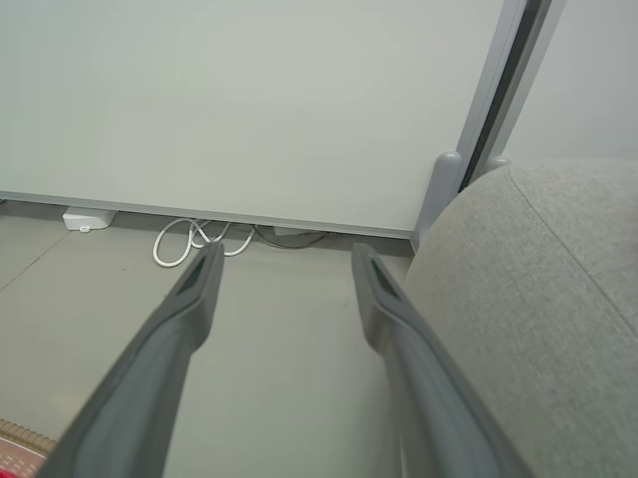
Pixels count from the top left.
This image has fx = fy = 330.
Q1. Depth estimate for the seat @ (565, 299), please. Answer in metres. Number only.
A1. 0.166

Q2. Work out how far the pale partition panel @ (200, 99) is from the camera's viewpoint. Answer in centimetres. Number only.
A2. 51.1

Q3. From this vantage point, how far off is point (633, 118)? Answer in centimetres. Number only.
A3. 50.1

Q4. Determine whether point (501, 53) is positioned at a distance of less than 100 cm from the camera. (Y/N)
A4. Y.

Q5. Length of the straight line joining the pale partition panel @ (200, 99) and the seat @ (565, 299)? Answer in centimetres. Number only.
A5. 53.2

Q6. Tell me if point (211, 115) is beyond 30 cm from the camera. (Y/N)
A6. Y.

